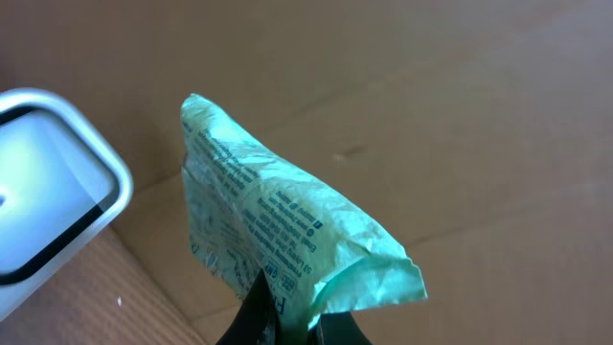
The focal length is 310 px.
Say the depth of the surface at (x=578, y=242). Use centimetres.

24.2 cm

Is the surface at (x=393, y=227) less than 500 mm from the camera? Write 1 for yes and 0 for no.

1

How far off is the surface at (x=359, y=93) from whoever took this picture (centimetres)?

22.0 cm

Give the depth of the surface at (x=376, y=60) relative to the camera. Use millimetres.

210 mm

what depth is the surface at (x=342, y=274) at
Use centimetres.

6.9 cm

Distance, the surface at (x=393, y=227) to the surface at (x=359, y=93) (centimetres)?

11.3 cm

